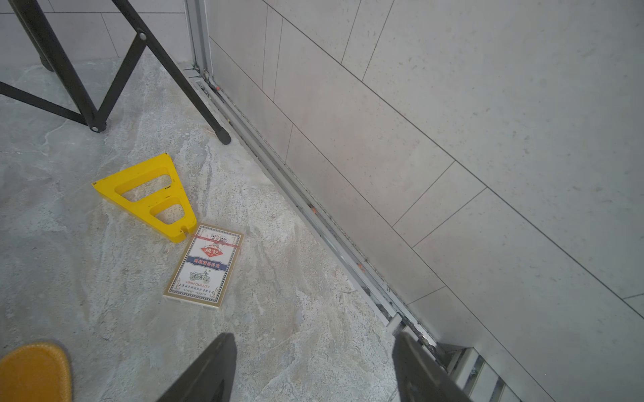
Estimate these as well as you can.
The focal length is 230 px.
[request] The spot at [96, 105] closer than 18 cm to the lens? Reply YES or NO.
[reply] NO.
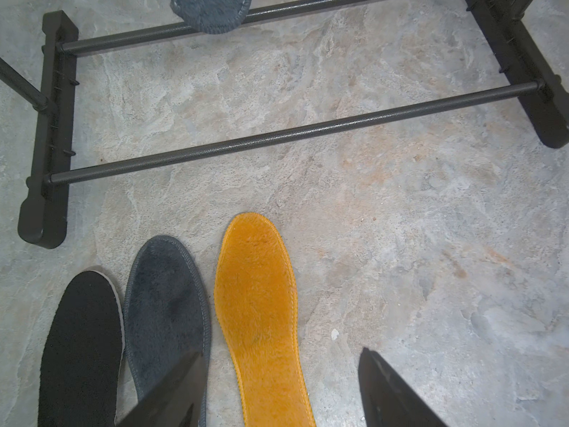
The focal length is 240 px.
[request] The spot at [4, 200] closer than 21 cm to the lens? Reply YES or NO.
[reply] NO.
